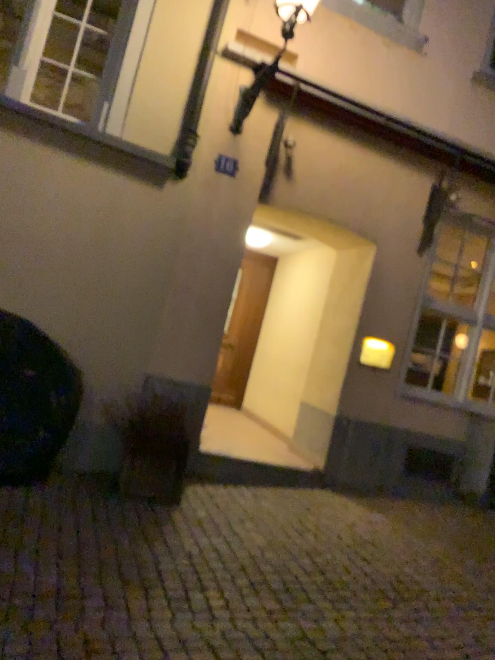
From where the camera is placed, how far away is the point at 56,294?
15.5ft

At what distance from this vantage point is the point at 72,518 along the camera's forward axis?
3.73m

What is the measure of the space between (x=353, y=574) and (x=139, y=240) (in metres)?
3.18

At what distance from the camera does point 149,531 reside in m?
3.72

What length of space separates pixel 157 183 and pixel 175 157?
0.91 ft

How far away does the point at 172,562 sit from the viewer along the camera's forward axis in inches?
131

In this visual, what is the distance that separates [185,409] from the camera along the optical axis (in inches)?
180

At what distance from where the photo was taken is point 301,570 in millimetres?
3512

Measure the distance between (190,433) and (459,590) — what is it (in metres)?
2.25

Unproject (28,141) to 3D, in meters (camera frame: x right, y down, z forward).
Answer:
(-1.80, -1.49, 4.58)

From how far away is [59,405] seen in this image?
4.35 meters

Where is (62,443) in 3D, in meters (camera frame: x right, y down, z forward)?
(-1.49, 0.97, 4.47)

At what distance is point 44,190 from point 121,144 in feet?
2.55

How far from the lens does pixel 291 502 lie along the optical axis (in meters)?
4.70

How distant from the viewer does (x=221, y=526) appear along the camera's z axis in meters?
3.99

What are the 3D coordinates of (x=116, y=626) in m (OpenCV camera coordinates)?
(-0.60, 1.39, 2.54)

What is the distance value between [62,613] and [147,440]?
194 cm
